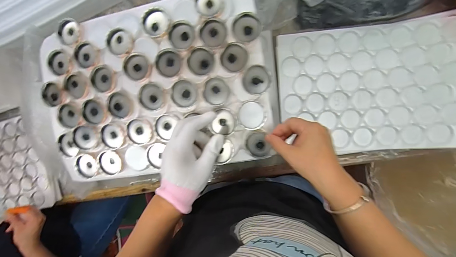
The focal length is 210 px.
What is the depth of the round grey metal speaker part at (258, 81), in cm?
34.9
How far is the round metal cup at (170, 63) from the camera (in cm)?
36.0
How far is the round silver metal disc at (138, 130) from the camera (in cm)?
38.1
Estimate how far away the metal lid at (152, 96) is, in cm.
36.8
